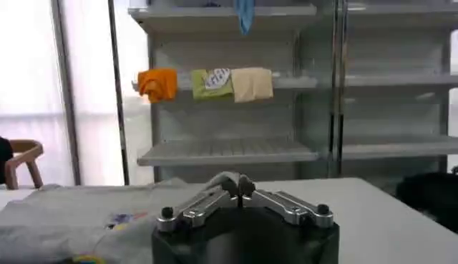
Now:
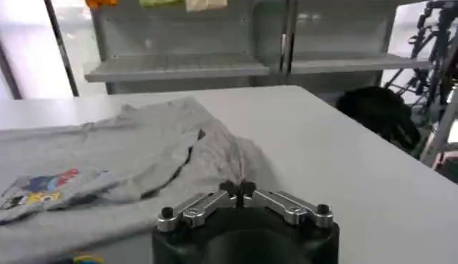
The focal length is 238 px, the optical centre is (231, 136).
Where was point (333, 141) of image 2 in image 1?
out of view
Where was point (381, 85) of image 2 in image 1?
[448, 171]
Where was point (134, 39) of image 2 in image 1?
[185, 125]
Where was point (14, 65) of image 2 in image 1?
[81, 148]
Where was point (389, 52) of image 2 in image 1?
[450, 135]
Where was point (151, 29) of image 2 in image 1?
[200, 117]
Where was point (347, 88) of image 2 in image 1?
[406, 173]
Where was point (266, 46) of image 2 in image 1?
[312, 132]
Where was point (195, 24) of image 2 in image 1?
[240, 112]
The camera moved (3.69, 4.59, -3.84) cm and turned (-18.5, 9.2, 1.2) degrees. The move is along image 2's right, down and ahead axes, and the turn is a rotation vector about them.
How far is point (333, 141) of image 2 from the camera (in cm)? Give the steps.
Same point in image 1: out of view, so can't triangulate
Estimated depth: about 41.9 cm
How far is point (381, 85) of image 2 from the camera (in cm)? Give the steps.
Same point in image 1: (448, 171)
Lens distortion: small
With the camera's turn undone = (448, 171) rotated by (18.5, -9.2, -1.2) degrees = (388, 90)
Shift in x = 388 - 381 = 7 px, too small to triangulate
Estimated depth: about 184.8 cm
